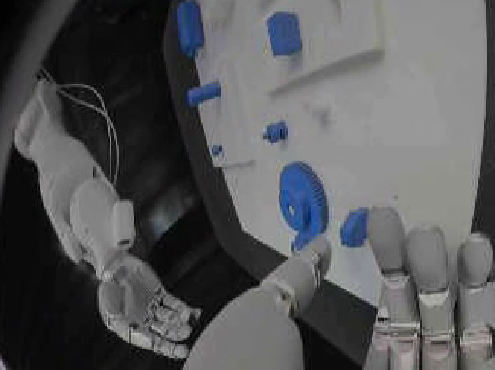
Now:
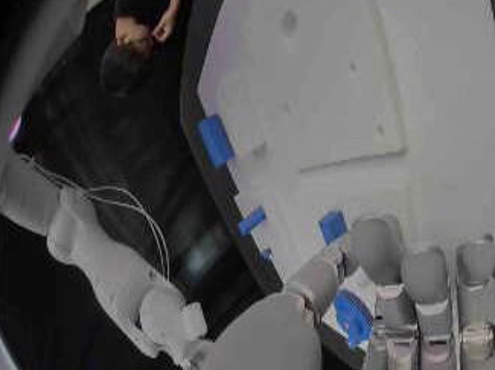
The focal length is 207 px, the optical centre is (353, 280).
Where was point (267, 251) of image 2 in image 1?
[218, 149]
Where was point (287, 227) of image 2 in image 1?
[240, 102]
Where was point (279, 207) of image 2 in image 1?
[236, 77]
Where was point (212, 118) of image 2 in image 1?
[190, 2]
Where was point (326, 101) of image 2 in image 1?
out of view
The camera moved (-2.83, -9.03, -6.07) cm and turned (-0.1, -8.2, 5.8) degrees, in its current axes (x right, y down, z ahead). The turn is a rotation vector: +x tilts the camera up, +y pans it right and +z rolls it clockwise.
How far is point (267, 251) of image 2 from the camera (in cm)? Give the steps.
In image 1: (218, 149)
Lens distortion: too large to triangulate
Estimated depth ~ 31.4 cm
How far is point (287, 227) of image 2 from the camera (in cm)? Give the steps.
In image 1: (240, 102)
Lens distortion: too large to triangulate
Estimated depth ~ 25.1 cm
